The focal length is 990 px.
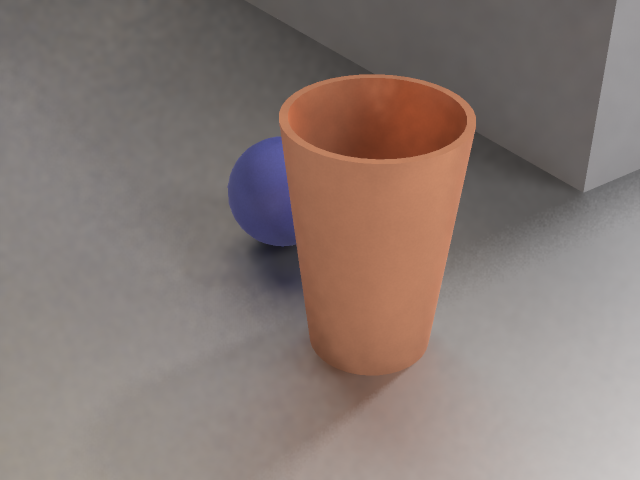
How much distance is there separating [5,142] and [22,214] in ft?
0.245

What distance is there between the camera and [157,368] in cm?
37.0

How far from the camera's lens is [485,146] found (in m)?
0.513

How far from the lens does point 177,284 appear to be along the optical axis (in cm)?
41.3

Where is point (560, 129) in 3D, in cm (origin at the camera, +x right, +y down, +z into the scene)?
(11.5, -5.3, 47.4)

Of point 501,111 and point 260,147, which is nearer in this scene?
point 260,147

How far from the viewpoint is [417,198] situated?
31.7 cm

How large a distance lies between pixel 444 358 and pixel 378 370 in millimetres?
27

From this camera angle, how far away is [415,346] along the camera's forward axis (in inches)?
14.39

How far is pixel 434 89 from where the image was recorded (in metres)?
0.350

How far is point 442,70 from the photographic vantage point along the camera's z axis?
0.534 metres

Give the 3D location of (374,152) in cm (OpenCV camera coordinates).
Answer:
(2.0, -3.3, 37.1)

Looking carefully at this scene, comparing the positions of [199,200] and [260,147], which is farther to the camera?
[199,200]

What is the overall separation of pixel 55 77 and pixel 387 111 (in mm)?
289

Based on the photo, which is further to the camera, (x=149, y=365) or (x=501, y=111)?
(x=501, y=111)

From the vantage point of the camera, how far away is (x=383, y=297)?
341 millimetres

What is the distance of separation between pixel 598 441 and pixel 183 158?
25.7 cm
